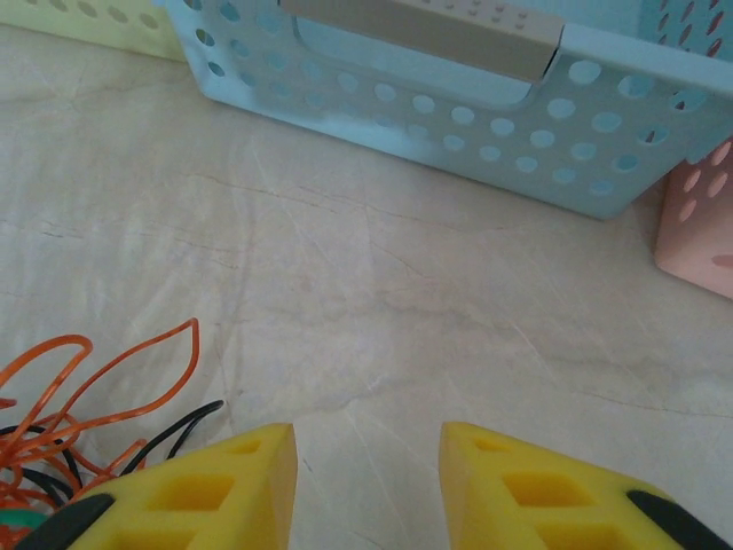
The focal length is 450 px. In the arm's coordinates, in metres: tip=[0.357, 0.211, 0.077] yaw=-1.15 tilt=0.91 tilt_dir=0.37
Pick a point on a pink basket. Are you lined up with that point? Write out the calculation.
Pink basket: pixel (695, 232)
Where the gripper would land, going straight down: (357, 465)
Offset right in the image ≈ 0.118 m
Offset up in the image ≈ 0.072 m
Image right, in the arm's axes = (cos(yaw), sin(yaw)) = (cos(-1.15), sin(-1.15)) = (0.408, -0.913)
Image up, in the arm's axes = (-sin(yaw), cos(yaw)) = (0.913, 0.408)
Move = offset right × image right + offset up × image up = 0.118 × (0.408, -0.913) + 0.072 × (0.913, 0.408) = (0.114, -0.078) m
Target = tip + move = (0.357, 0.211) + (0.114, -0.078) = (0.471, 0.133) m
Length of the move = √(0.114² + (-0.078)²) = 0.138 m
Lined up (within 0.02 m)? 0.138 ≥ 0.02, so no
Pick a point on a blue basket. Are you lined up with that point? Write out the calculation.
Blue basket: pixel (622, 108)
Where the gripper would land, going straight down: (357, 465)
Offset right in the image ≈ 0.077 m
Offset up in the image ≈ 0.094 m
Image right, in the arm's axes = (cos(yaw), sin(yaw)) = (cos(-1.15), sin(-1.15)) = (0.408, -0.913)
Image up, in the arm's axes = (-sin(yaw), cos(yaw)) = (0.913, 0.408)
Move = offset right × image right + offset up × image up = 0.077 × (0.408, -0.913) + 0.094 × (0.913, 0.408) = (0.117, -0.032) m
Target = tip + move = (0.357, 0.211) + (0.117, -0.032) = (0.474, 0.179) m
Length of the move = √(0.117² + (-0.032)²) = 0.121 m
Lined up (within 0.02 m)? 0.121 ≥ 0.02, so no
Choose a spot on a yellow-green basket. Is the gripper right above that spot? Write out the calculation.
Yellow-green basket: pixel (133, 25)
Where the gripper would land, going straight down: (357, 465)
Offset right in the image ≈ -0.101 m
Offset up in the image ≈ 0.182 m
Image right, in the arm's axes = (cos(yaw), sin(yaw)) = (cos(-1.15), sin(-1.15)) = (0.408, -0.913)
Image up, in the arm's axes = (-sin(yaw), cos(yaw)) = (0.913, 0.408)
Move = offset right × image right + offset up × image up = -0.101 × (0.408, -0.913) + 0.182 × (0.913, 0.408) = (0.125, 0.166) m
Target = tip + move = (0.357, 0.211) + (0.125, 0.166) = (0.482, 0.377) m
Length of the move = √(0.125² + 0.166²) = 0.208 m
Lined up (within 0.02 m)? 0.208 ≥ 0.02, so no
